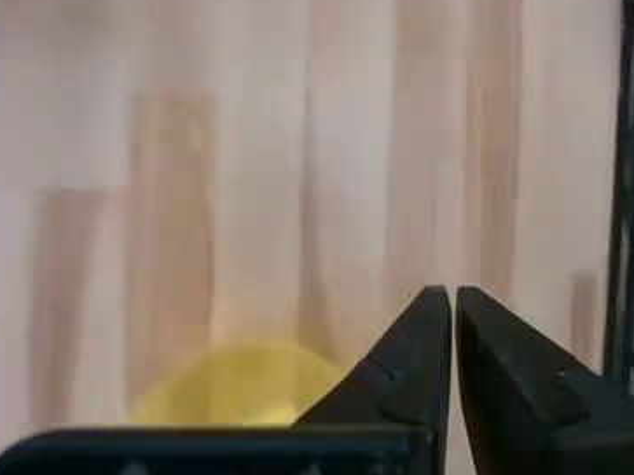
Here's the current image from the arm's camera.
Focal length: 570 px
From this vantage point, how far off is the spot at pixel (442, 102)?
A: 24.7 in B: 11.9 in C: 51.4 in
B
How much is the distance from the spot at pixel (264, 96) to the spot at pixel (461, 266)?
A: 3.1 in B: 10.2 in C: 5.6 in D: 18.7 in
C
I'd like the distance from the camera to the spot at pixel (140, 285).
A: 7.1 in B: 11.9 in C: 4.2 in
B
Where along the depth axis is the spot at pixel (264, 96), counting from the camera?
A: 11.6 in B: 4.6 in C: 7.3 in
A
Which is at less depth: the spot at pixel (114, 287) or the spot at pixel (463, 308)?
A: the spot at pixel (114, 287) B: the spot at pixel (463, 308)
B
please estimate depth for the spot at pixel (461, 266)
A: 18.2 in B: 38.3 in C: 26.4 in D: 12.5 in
D
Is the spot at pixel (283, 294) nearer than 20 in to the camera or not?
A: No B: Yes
B
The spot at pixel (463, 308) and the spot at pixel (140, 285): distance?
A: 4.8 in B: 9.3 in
B
